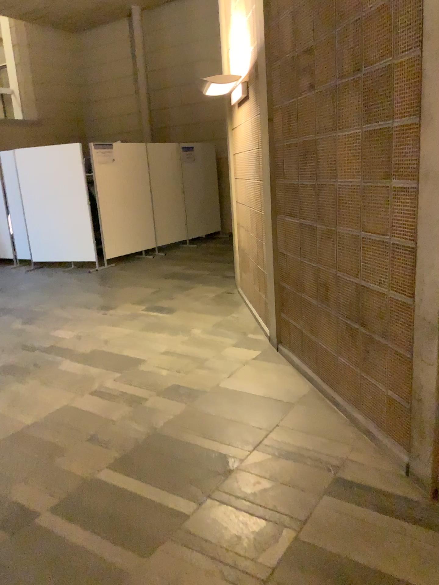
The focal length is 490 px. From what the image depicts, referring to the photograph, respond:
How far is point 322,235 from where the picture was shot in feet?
9.39

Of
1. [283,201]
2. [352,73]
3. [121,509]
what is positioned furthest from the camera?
[283,201]

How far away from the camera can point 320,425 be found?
9.00 ft

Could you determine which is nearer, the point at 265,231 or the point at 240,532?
the point at 240,532

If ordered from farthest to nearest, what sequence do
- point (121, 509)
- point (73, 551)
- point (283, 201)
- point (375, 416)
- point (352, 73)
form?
point (283, 201)
point (375, 416)
point (352, 73)
point (121, 509)
point (73, 551)

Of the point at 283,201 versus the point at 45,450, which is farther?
the point at 283,201

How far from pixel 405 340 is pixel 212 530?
1.17 m

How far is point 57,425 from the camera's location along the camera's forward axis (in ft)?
9.70

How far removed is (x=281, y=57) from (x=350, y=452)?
2.39m

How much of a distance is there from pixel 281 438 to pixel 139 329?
233 cm

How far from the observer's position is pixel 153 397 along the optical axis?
3.23m

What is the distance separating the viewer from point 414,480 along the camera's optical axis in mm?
2189

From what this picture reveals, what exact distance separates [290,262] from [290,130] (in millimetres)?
892

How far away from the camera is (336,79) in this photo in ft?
8.13

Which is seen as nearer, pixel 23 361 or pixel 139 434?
pixel 139 434

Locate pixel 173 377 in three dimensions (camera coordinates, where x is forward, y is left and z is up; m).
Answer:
(3.53, 0.32, -0.66)

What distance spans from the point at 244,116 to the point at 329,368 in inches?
85.1

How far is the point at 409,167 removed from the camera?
1997 mm

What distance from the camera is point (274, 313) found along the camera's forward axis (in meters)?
3.90

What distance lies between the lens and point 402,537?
191cm

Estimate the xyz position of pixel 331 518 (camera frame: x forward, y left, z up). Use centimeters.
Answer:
(202, -47, -97)

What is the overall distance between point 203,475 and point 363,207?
153cm

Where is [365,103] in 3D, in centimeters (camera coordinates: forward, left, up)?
(224, -68, 85)
